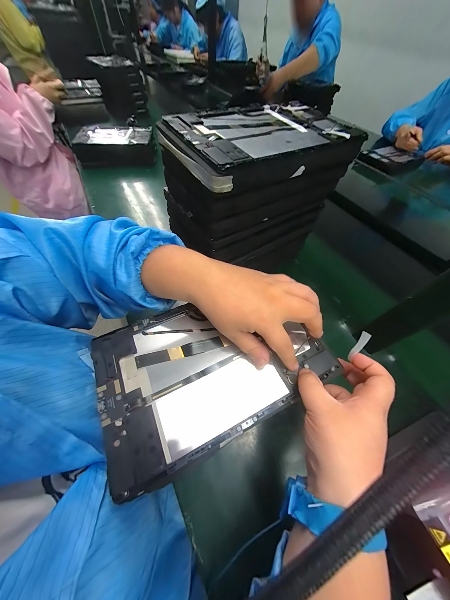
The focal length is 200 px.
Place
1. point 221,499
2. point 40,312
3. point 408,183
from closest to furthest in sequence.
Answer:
point 40,312, point 221,499, point 408,183

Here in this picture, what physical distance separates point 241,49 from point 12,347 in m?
2.524

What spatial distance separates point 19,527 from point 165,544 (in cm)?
15.1

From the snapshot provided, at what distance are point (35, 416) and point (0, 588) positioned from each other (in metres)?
0.078

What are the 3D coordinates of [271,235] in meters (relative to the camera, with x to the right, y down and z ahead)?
(0.076, -0.104, 0.317)

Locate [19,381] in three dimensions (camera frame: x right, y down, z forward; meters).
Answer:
(-0.155, 0.061, 0.147)

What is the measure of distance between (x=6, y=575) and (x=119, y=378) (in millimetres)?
115

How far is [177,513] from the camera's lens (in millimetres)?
231

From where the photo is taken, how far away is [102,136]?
611 mm

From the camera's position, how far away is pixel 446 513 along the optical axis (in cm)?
14.1

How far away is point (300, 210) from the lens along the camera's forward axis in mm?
315

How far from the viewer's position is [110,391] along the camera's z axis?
0.190 meters

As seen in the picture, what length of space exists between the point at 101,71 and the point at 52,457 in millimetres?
1141

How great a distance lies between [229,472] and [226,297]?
22.8cm

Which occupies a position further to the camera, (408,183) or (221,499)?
(408,183)

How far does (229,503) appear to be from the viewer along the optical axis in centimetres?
23.4

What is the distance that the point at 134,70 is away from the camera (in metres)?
0.758

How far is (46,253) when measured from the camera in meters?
0.194

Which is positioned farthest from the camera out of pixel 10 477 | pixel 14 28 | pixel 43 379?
pixel 14 28

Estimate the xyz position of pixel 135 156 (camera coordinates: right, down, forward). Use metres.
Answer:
(-0.293, -0.466, 0.637)

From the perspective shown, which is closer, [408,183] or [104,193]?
[104,193]

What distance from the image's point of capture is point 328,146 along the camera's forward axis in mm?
242
